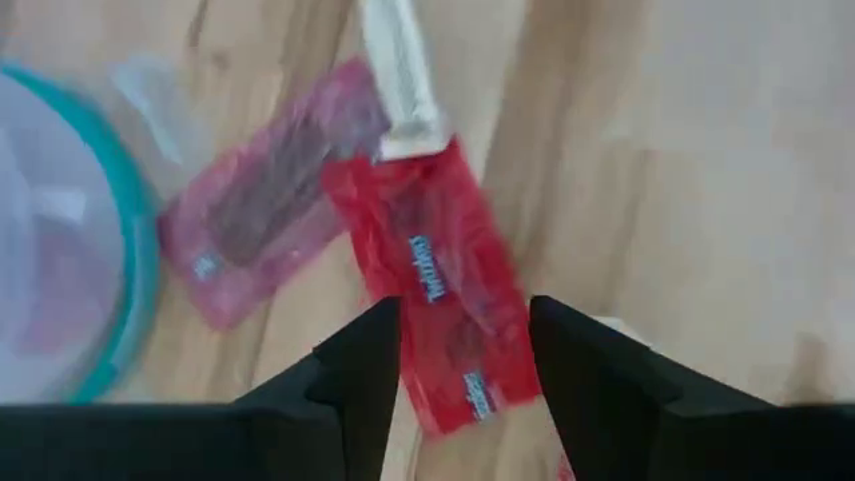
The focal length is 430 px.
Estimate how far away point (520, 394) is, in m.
0.16
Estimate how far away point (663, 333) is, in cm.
15.9
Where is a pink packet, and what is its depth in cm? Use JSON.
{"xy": [261, 213], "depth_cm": 16.5}
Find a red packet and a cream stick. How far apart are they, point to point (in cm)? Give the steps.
Red packet: at (434, 294), depth ≈ 16.0 cm
Cream stick: at (398, 74), depth ≈ 15.9 cm
Offset in the image plane ≈ 8.2 cm
Depth offset = 16.0 - 15.9 = 0.1 cm
Straight-line distance = sqrt(offset in the image plane^2 + depth offset^2) = sqrt(8.2^2 + 0.1^2) = 8.2 cm
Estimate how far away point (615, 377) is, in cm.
6.8
